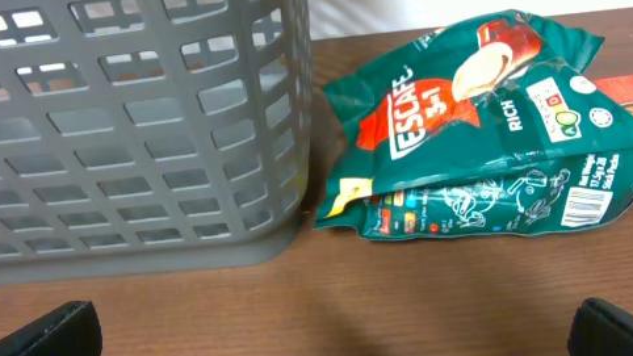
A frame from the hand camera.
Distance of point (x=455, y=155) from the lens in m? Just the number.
0.259
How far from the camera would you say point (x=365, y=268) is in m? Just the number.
0.290
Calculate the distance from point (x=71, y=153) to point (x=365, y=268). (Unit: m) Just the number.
0.187
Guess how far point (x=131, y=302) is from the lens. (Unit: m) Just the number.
0.299
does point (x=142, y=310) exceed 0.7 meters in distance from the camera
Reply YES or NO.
NO.
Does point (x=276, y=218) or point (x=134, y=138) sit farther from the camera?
point (x=276, y=218)
